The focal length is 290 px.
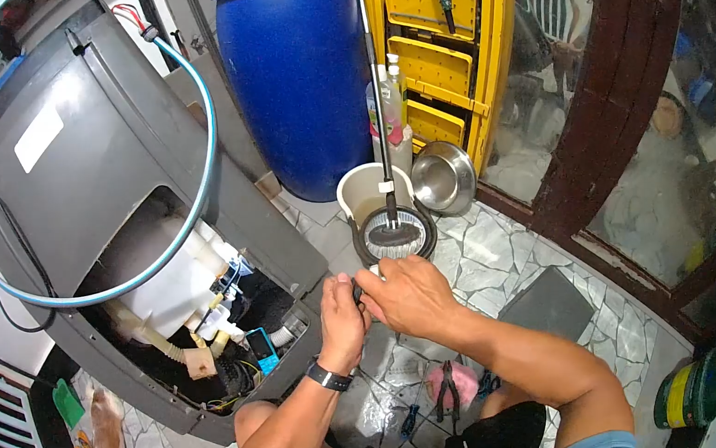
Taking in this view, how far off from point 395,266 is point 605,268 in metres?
1.110

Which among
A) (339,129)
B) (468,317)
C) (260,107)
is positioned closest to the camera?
(468,317)

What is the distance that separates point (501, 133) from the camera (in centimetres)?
128.8

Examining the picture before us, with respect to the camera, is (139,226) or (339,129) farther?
(339,129)

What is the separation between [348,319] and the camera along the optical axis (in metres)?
0.347

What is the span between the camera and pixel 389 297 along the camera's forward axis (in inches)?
13.27

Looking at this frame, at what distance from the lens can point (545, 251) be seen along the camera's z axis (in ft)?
3.169

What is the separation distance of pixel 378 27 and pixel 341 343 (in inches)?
37.62

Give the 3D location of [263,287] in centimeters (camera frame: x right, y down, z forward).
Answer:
(-31.3, 21.1, 89.7)

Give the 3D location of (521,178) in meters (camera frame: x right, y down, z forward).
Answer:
(0.734, -0.199, 1.117)

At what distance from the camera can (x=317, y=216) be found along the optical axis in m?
1.215

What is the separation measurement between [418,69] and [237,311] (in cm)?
94.8

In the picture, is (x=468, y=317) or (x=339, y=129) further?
(x=339, y=129)

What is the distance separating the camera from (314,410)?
0.311 meters

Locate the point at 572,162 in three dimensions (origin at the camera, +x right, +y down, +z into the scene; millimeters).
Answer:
(703, -196, 720)

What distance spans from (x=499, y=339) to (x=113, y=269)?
63.9 cm

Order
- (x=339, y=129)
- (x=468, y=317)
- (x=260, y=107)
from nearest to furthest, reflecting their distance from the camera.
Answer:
(x=468, y=317) < (x=260, y=107) < (x=339, y=129)

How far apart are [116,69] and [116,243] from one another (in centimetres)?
32.3

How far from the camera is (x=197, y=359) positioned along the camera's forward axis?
480mm

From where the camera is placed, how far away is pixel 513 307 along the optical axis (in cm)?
87.0

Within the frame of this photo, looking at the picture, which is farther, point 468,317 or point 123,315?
point 123,315

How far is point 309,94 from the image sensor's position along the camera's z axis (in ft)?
2.648

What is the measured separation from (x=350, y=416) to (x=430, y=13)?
4.135ft
